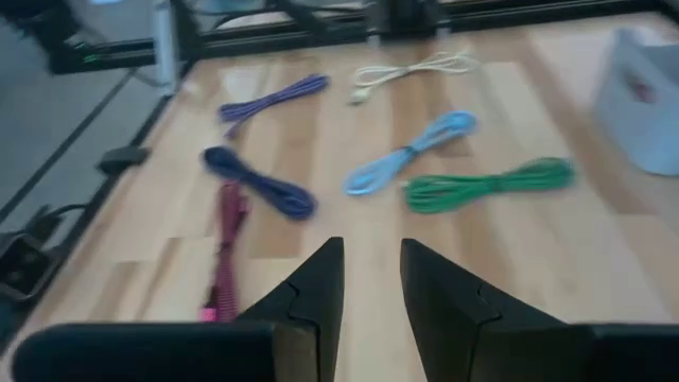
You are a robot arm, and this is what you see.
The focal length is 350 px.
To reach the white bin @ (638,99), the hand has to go right.
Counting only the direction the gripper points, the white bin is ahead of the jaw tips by 222 millimetres.
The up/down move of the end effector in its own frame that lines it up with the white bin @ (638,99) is 26 millimetres up.
